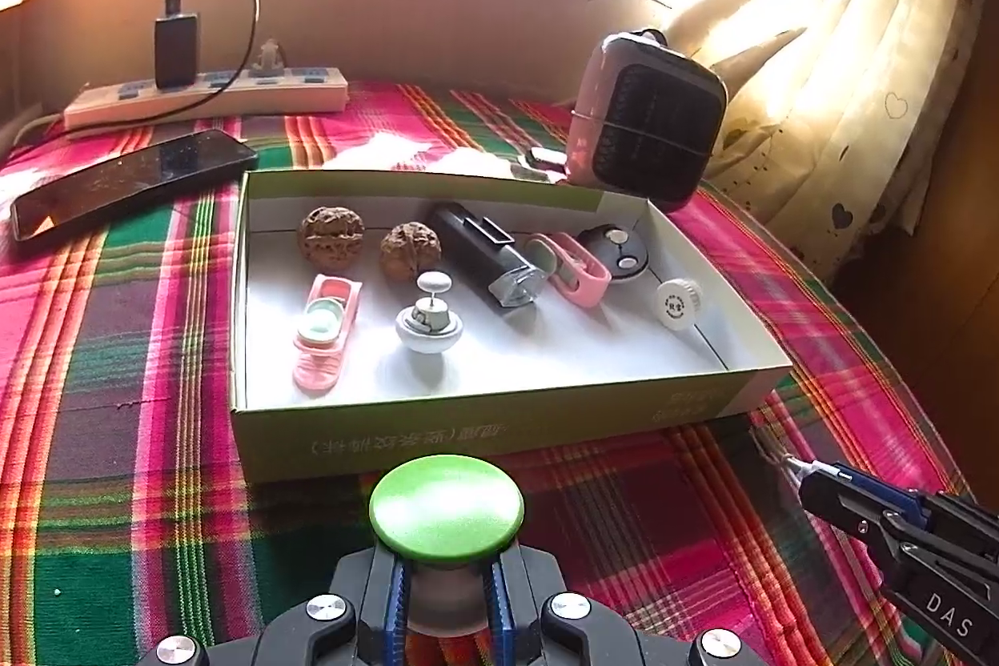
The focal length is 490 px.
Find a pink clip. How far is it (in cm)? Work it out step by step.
Location: (325, 323)
Opposite edges: (298, 326), (346, 340)
Size in pixels = √((346 − 298)² + (340 − 326)²) = 50 px
Physical size ≈ 1.7 cm
Depth = focal length × physical size / size in pixels = 490 × 1.7 / 50 = 16.7 cm
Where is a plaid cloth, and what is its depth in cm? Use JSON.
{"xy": [41, 504], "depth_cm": 11.9}
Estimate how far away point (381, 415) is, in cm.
13.2
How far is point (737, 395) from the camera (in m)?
0.20
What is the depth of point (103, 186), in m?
0.22
